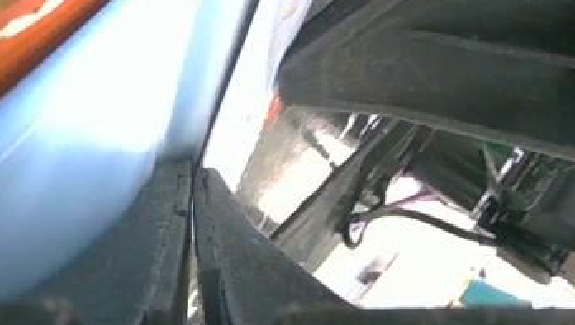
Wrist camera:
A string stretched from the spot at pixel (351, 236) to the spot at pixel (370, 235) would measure 4.6 inches.
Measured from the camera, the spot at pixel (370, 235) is 23.8 inches away.
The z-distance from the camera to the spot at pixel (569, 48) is 6.4 inches.
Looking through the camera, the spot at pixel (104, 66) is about 3.5 inches away.
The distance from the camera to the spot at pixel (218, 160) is 6.0 inches.
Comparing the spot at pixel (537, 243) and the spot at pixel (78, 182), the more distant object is the spot at pixel (537, 243).
